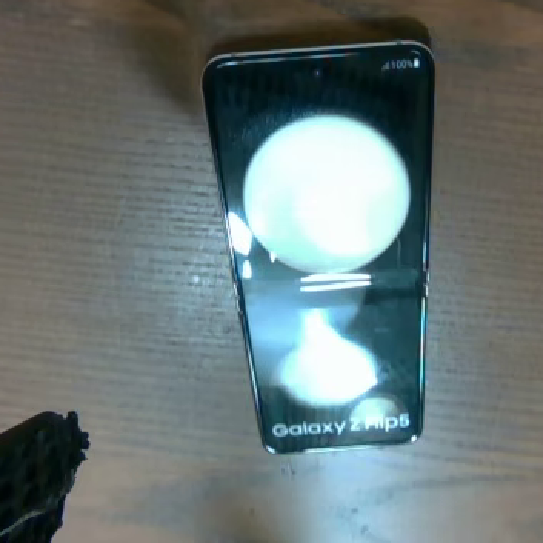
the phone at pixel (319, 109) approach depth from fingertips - 0.089 meters
